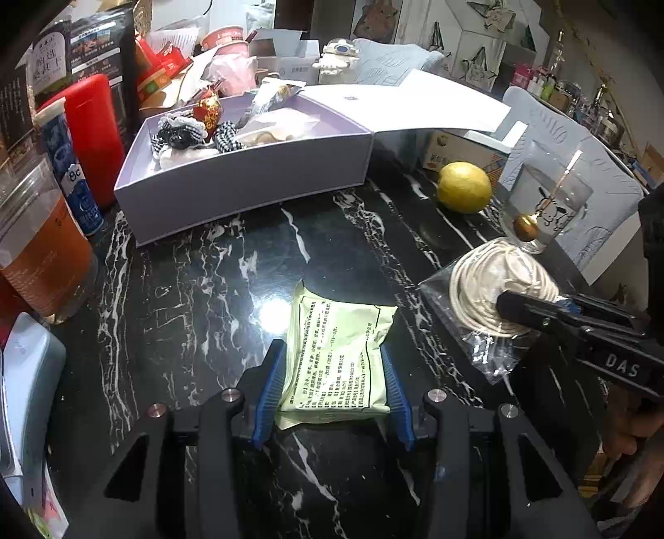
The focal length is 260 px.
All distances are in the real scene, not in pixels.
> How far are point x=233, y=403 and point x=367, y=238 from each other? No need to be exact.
around 6 inches
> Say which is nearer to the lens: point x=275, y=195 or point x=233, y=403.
point x=233, y=403
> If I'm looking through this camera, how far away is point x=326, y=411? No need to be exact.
around 4 inches
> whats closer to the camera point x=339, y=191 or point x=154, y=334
point x=154, y=334
